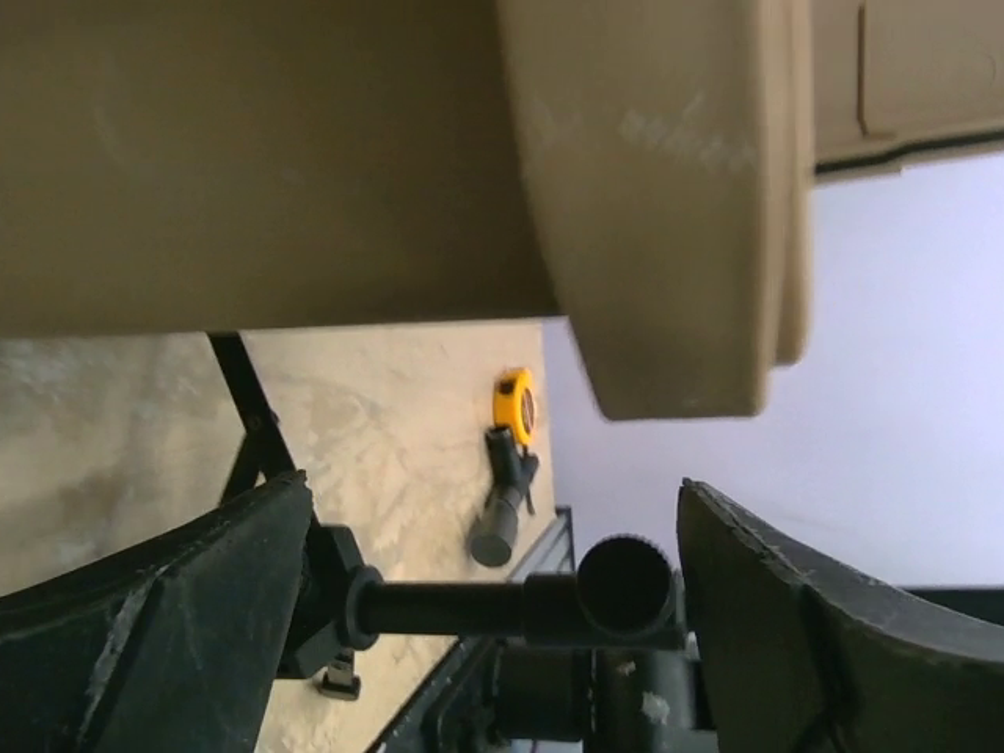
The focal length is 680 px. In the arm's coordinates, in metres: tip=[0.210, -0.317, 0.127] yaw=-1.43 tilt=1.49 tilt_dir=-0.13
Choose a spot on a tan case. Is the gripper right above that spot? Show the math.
Tan case: at (146, 165)
Where the gripper would land: (71, 527)
Offset right in the image ≈ -0.087 m (measured parallel to the ground, though from here the point appears right of the landing spot)
Offset up in the image ≈ 0.021 m
Image right, in the arm's axes = (cos(yaw), sin(yaw)) = (cos(-1.43), sin(-1.43)) = (0.140, -0.990)
Image up, in the arm's axes = (-sin(yaw), cos(yaw)) = (0.990, 0.140)
Move = offset right · image right + offset up · image up = -0.087 · (0.140, -0.990) + 0.021 · (0.990, 0.140) = (0.009, 0.089) m
New position = tip + move = (0.210, -0.317) + (0.009, 0.089) = (0.219, -0.228) m
Length of the move = √(0.009² + 0.089²) = 0.089 m
Lined up (within 0.02 m)? 0.089 ≥ 0.02, so no
